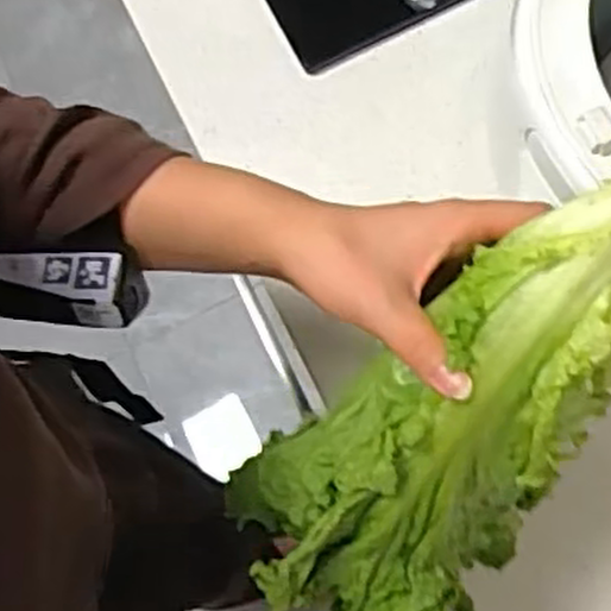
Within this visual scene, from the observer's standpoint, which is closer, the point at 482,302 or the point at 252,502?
the point at 482,302

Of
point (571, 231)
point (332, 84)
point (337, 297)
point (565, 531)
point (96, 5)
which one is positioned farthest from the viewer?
point (96, 5)

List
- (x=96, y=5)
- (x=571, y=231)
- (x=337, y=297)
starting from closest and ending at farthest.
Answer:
(x=571, y=231), (x=337, y=297), (x=96, y=5)

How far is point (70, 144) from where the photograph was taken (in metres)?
0.416

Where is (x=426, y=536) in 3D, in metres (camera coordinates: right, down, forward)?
(0.051, 0.098, 0.395)

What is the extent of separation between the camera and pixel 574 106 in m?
0.463

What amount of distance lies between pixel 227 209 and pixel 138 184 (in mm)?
42

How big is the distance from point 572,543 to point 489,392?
0.261 metres

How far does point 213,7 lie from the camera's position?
0.690 m

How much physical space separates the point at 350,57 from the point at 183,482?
36.7 cm

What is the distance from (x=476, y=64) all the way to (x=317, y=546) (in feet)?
1.269

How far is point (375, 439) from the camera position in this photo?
0.372 metres

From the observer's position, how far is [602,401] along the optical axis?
0.415 meters

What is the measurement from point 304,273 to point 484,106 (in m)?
0.295

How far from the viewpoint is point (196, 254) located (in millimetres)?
423

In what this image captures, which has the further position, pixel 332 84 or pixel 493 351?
pixel 332 84

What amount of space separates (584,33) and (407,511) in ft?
0.857

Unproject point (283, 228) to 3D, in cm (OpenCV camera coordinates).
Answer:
(-0.9, -3.3, 39.5)

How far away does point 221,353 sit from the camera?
1497 mm

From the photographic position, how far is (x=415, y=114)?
0.649 metres

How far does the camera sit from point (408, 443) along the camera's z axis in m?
0.371

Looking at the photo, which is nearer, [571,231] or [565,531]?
[571,231]

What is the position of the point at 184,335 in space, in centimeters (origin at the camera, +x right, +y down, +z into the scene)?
(-19.2, 4.8, 148.7)
